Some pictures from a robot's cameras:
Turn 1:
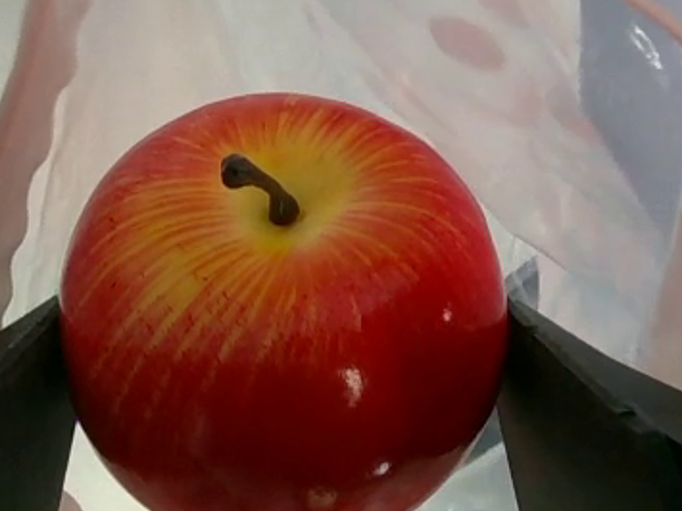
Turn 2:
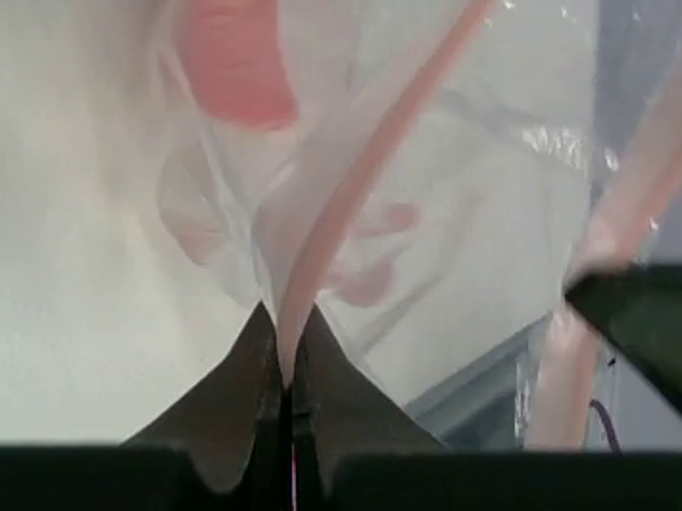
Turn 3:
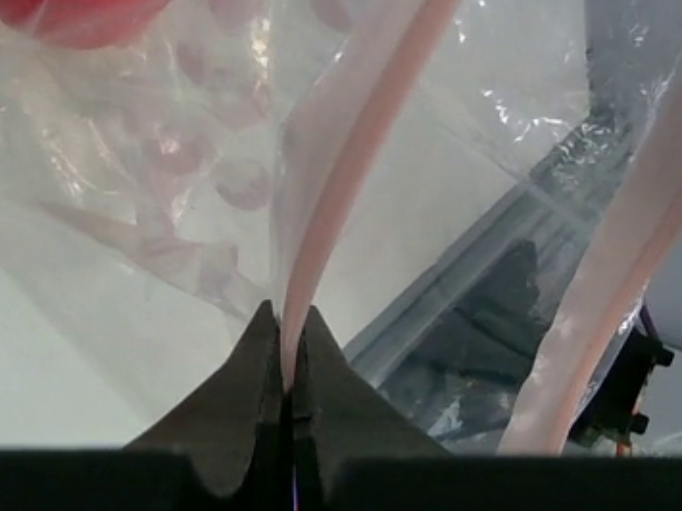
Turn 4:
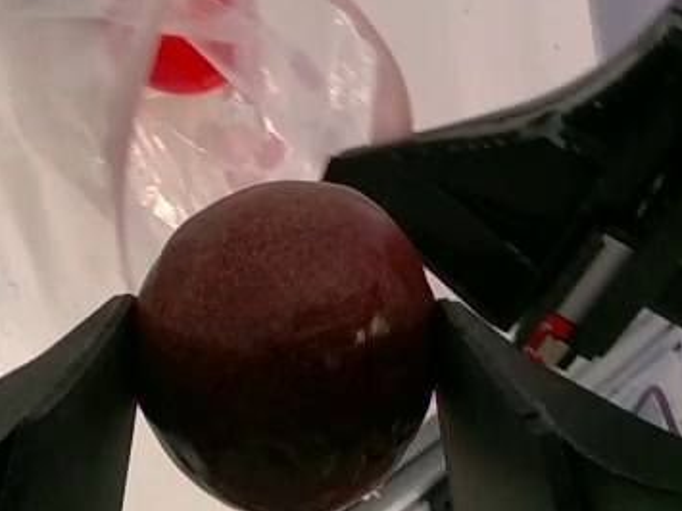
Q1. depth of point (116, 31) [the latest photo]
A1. Roughly 40.3cm from the viewpoint.

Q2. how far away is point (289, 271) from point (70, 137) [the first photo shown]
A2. ~23.8cm

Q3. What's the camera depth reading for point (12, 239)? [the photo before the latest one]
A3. 31.1cm or so.

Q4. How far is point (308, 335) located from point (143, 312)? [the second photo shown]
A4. I'd say 30.1cm.

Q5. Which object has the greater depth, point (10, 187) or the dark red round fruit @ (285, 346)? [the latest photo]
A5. I'd go with point (10, 187).

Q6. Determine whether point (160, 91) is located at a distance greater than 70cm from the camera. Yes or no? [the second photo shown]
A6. No.

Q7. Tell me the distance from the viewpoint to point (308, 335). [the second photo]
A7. 11.8cm, roughly.

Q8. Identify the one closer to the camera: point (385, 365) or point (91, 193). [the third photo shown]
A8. I'd say point (91, 193).

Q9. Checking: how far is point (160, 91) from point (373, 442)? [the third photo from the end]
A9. ~33.3cm

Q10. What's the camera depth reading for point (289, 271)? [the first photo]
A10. Maybe 10.9cm.

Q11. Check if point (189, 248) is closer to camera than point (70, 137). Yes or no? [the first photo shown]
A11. Yes.

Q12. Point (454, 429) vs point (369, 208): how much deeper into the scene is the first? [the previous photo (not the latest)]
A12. Looks like 12.9cm.

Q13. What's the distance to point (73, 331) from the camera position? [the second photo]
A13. Somewhere near 37.2cm.

